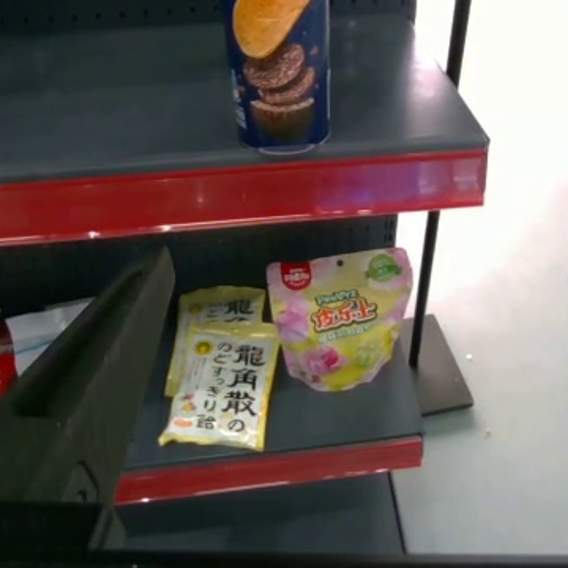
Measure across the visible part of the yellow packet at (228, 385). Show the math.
Physical size ≈ 12.0 cm
Edges: (184, 379), (271, 392)
Size in the image = √((271 - 184)² + (392 - 379)²) = 88 px
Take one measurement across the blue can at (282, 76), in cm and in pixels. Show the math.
Physical size ≈ 6.1 cm
Edges: (232, 76), (328, 76)
Size in the image = 328 - 232 = 96 px
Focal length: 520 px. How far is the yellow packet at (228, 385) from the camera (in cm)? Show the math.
Distance from the camera = focal length · physical size / size in the image = 520 · 12.0 / 88 = 70.9 cm
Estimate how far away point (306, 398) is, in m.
0.719
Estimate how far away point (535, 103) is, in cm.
226.9
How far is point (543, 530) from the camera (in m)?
1.093
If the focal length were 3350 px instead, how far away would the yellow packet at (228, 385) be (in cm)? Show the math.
Distance from the camera = focal length · physical size / size in the image = 3350 · 12.0 / 88 = 456.8 cm
